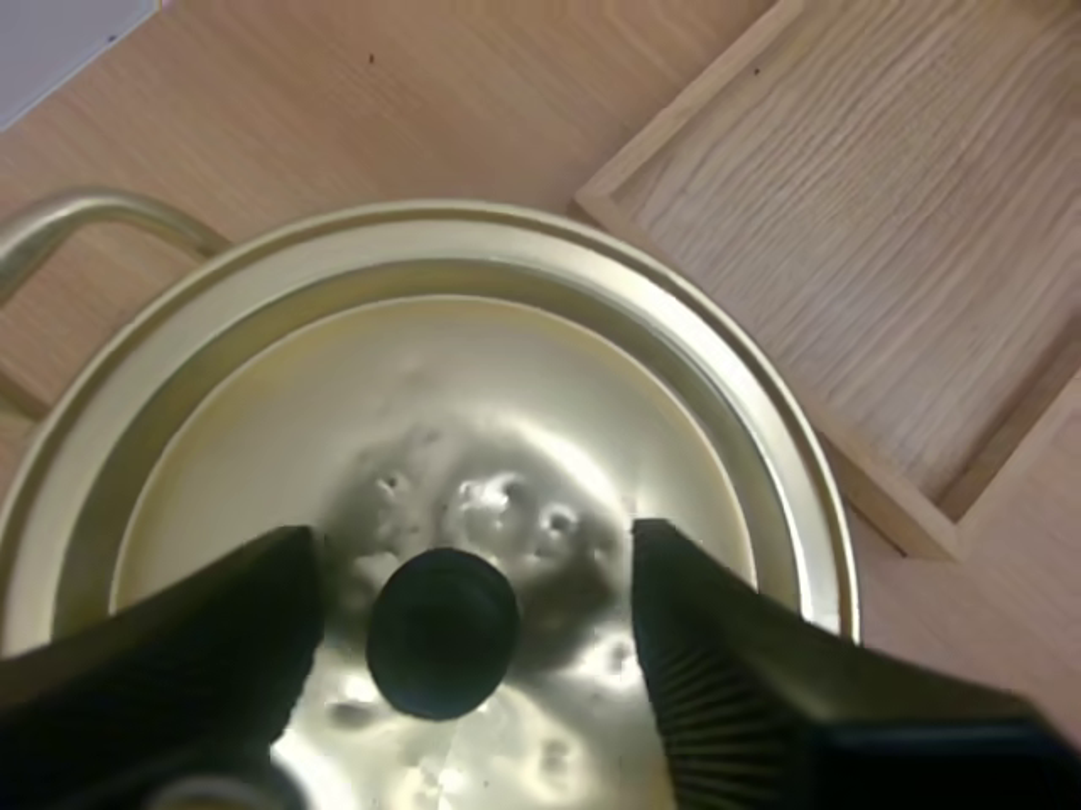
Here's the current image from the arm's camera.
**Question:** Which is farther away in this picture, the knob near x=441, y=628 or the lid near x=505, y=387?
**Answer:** lid

